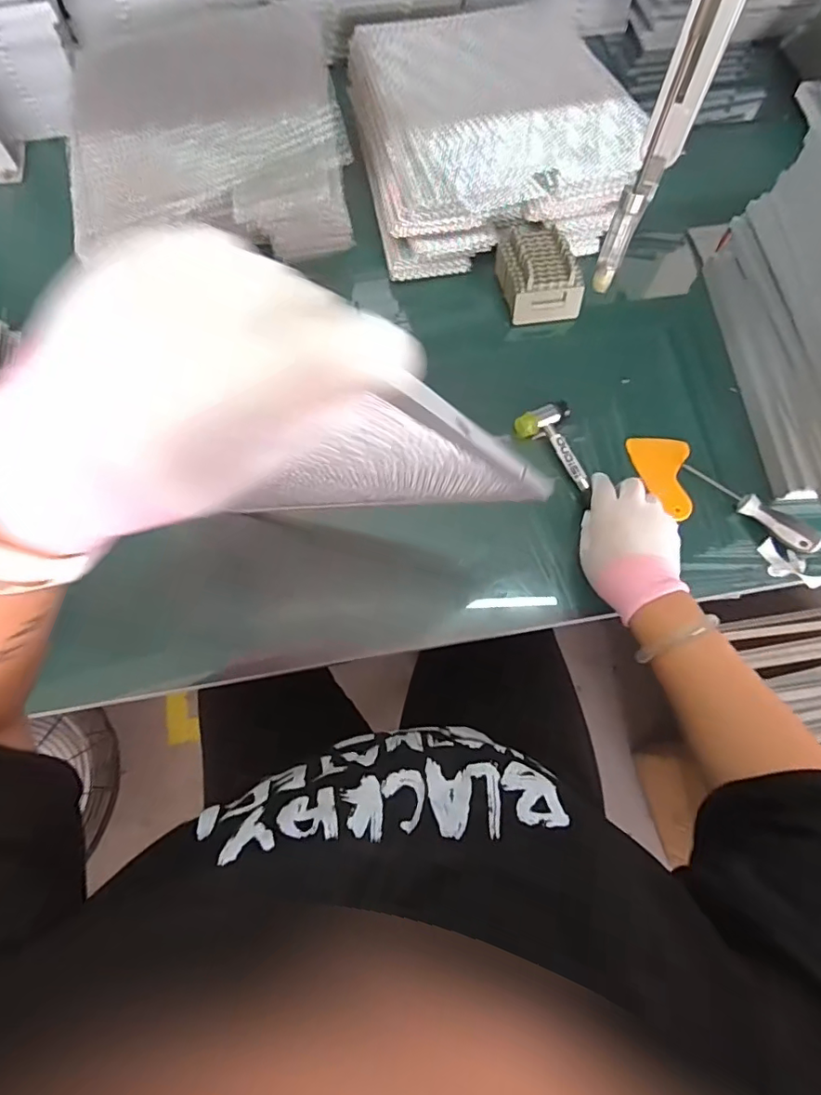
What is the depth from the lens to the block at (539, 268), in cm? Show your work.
Edge pixels: (539, 222), (539, 325)
Real span across the line of sight ≈ 12.8 cm
Apparent span = 325 − 222 = 103 px
Focal length ≈ 520 px
Depth = focal length × real span ÷ apparent span = 520 × 12.8 ÷ 103 = 64.6 cm
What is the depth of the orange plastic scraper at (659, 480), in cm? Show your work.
Edge pixels: (678, 440), (678, 523)
Real span across the line of sight ≈ 9.5 cm
Apparent span = 523 − 440 = 83 px
Depth = focal length × real span ÷ apparent span = 520 × 9.5 ÷ 83 = 59.5 cm
